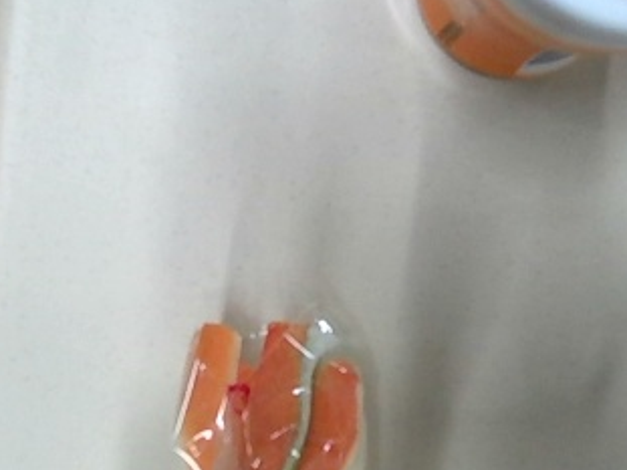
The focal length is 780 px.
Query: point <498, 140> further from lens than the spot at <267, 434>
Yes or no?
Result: Yes
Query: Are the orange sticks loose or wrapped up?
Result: Wrapped in clear plastic
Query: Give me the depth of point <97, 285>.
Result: 7.9 in
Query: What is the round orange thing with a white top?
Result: A tub or cup-like container
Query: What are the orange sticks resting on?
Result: A pale, off-white surface
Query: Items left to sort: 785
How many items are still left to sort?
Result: There are 785 items left to sort.
